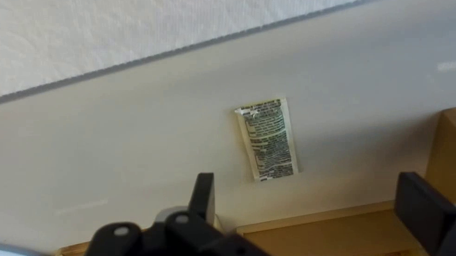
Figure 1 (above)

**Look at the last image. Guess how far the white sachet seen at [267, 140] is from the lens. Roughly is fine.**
26 centimetres

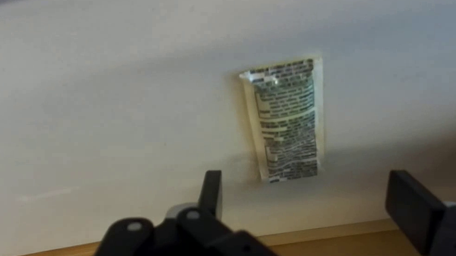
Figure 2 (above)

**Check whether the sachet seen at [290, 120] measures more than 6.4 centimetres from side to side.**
no

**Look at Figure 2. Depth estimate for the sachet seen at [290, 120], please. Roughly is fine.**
17 centimetres

